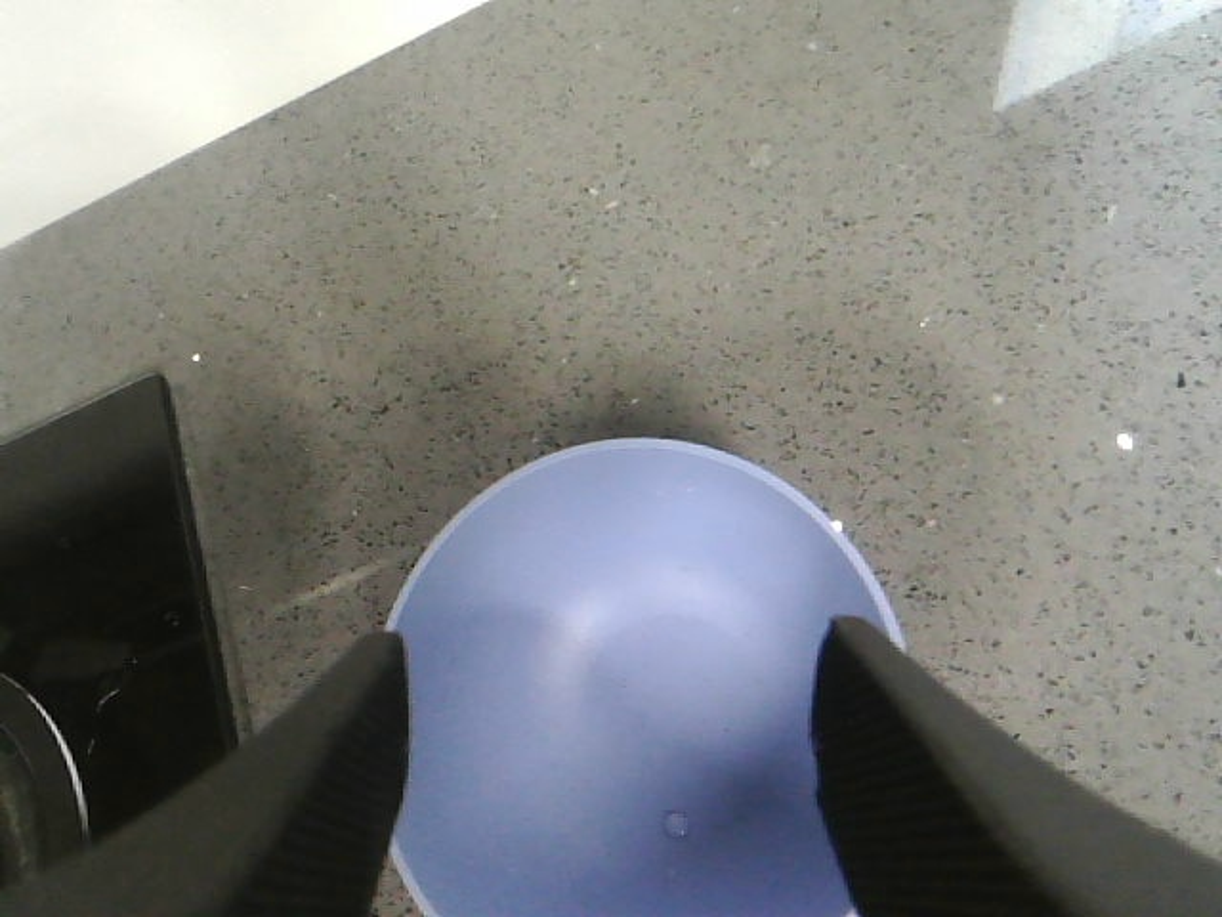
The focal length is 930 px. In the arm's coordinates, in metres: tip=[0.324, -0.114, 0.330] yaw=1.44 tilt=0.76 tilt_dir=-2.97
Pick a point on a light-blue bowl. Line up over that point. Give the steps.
Light-blue bowl: at (613, 621)
Going straight down, the gripper lands at: (794, 746)
Gap right in the picture ≈ -0.057 m
Gap up in the picture ≈ 0.043 m
Picture right, in the arm's axes = (cos(yaw), sin(yaw)) = (cos(1.44), sin(1.44)) = (0.130, 0.991)
Picture up, in the arm's axes = (-sin(yaw), cos(yaw)) = (-0.991, 0.130)
Move = gap right * picture right + gap up * picture up = -0.057 * (0.130, 0.991) + 0.043 * (-0.991, 0.130) = (-0.050, -0.051) m
Target = tip + move = (0.324, -0.114) + (-0.050, -0.051) = (0.274, -0.165) m
Distance to move = sqrt((-0.050)^2 + (-0.051)^2) = 0.071 m
Lined up already (within 0.02 m)? 0.071 >= 0.02, so no
